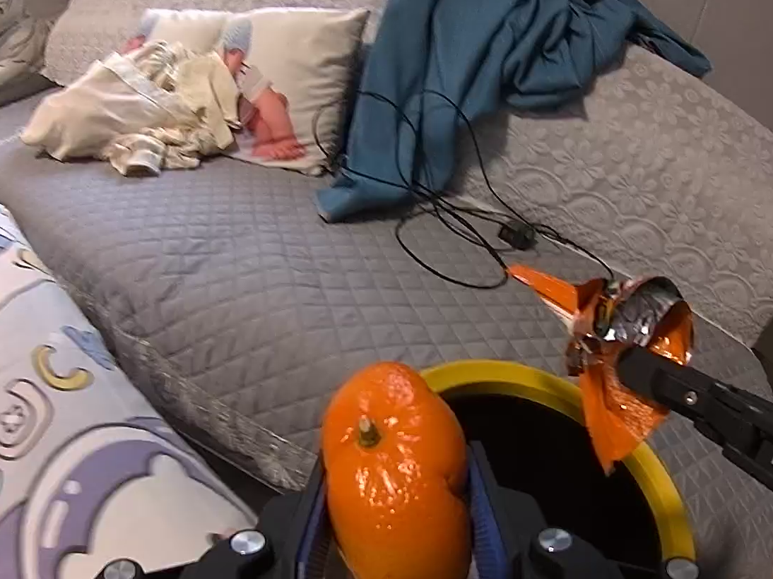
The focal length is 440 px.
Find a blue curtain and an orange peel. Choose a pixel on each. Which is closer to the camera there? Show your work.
Blue curtain: pixel (469, 36), depth: about 68.0 cm
Orange peel: pixel (398, 488), depth: about 9.1 cm
Compare the depths: 9.1 < 68.0
Answer: orange peel
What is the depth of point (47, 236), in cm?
52.9
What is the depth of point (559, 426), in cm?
36.4
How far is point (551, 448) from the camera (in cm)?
37.0
